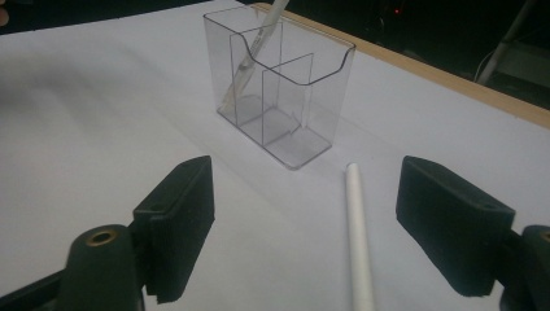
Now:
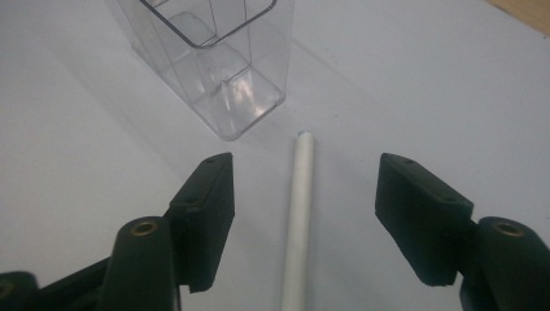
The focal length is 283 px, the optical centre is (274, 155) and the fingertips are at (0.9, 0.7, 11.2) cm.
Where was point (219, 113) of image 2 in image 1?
[286, 151]
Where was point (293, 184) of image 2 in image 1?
[349, 197]
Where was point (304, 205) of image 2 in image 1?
[360, 210]
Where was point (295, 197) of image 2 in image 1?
[352, 205]
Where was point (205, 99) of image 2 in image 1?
[275, 142]
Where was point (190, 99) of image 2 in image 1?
[263, 142]
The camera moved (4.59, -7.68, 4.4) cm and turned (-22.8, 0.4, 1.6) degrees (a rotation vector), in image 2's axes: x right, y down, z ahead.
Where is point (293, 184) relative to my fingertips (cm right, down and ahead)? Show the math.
In image 1: (349, 197)
Lens distortion: small
With the camera's turn undone = (349, 197) rotated by (22.8, -0.4, -1.6) degrees = (348, 80)
Disparity in y = 80 - 184 = -104 px
Pixels from centre = 80 - 155 = -75 px
Depth = (focal length · move down - pixels from centre · move ahead) / disparity = (283 · (-7.68) - (-75) · 4.4) / (-104) = (-2173.44 - (-330)) / (-104) = -1843.44 / (-104) = 17.7 cm
Right of the camera = (x - centre x) · depth / focal length = (293 - 274) · 17.7 / 283 = 1.2 cm
Down from the camera = (y - centre y) · depth / focal length = (184 - 155) · 17.7 / 283 = 1.8 cm
Offset = (right, down, depth) - fingertips = (1.2, 1.8, 17.7) - (0.9, 0.7, 11.2) = (0.3, 1.1, 6.5) cm
Is that point where the fingertips would close? no
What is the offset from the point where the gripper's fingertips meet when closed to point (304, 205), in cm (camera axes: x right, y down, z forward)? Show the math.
In image 1: (360, 210)
Lens distortion: small
With the camera's turn undone = (360, 210) rotated by (22.8, -0.4, -1.6) degrees = (358, 93)
Disparity in y = 93 - 205 = -112 px
Pixels from centre = 93 - 155 = -62 px
Depth = (focal length · move down - pixels from centre · move ahead) / disparity = (283 · (-7.68) - (-62) · 4.4) / (-112) = (-2173.44 - (-272.8)) / (-112) = -1900.64 / (-112) = 17.0 cm
Right of the camera = (x - centre x) · depth / focal length = (304 - 274) · 17.0 / 283 = 1.8 cm
Down from the camera = (y - centre y) · depth / focal length = (205 - 155) · 17.0 / 283 = 3.0 cm
Offset = (right, down, depth) - fingertips = (1.8, 3.0, 17.0) - (0.9, 0.7, 11.2) = (0.9, 2.3, 5.8) cm
Is that point where the fingertips would close? no
